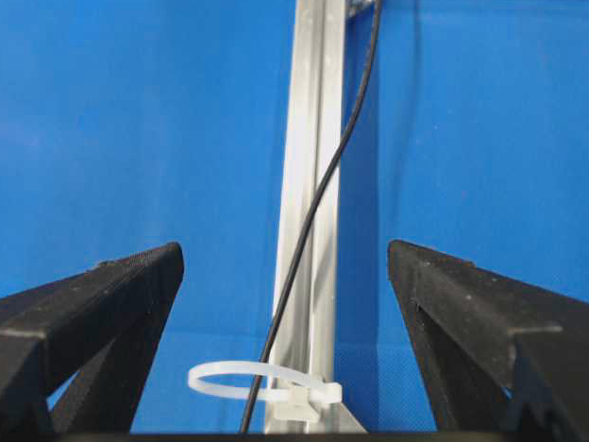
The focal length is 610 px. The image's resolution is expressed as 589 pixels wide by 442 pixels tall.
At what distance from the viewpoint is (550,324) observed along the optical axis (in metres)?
0.088

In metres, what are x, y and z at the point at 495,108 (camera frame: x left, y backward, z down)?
(-0.119, -0.365, -0.067)

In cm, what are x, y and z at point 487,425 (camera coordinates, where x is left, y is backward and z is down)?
(-3.7, -11.6, 3.9)

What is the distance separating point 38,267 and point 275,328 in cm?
14.2

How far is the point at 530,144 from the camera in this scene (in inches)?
13.92

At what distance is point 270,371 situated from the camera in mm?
228

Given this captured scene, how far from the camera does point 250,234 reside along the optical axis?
335mm

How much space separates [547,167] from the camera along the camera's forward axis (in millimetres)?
347

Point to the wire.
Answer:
(312, 210)

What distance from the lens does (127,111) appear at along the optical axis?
1.225 ft

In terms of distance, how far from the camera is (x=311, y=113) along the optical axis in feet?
1.088

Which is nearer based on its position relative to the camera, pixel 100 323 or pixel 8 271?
pixel 100 323

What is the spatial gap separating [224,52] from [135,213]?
0.118 m

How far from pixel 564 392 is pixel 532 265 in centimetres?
26.8

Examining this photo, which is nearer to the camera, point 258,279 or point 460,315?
point 460,315

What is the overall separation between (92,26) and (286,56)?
132mm

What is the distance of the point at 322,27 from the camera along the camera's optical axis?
35.5cm
